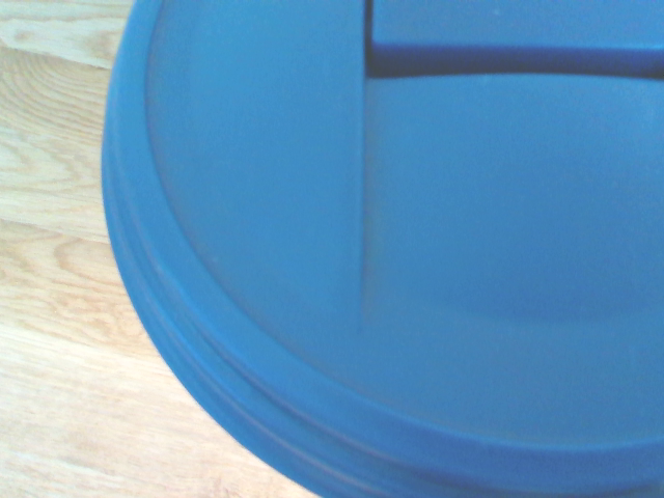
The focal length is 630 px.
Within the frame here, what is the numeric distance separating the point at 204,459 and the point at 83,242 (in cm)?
11.8

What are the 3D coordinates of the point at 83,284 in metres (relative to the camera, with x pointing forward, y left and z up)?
(0.287, 0.113, -0.016)

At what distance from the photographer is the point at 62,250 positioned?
11.68 inches

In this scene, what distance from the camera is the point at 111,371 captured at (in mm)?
272

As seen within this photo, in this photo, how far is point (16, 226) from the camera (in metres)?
0.302

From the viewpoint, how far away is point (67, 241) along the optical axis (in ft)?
0.979

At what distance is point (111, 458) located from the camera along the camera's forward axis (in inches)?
10.20

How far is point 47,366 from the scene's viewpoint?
10.79 inches

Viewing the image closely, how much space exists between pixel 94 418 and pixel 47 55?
0.198 m

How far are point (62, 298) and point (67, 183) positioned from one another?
6.1 cm

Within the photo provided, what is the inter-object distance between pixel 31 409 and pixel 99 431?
3.2 cm

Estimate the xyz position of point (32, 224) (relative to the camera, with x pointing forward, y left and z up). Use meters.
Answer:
(0.303, 0.143, 0.012)

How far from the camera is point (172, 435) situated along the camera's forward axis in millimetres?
261

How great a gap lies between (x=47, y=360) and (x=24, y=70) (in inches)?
6.38

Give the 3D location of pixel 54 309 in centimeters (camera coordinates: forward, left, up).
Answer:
(28.4, 12.4, -2.6)

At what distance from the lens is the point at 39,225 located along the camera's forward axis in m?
0.302

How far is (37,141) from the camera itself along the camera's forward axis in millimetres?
321

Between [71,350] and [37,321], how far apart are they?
2.3 centimetres
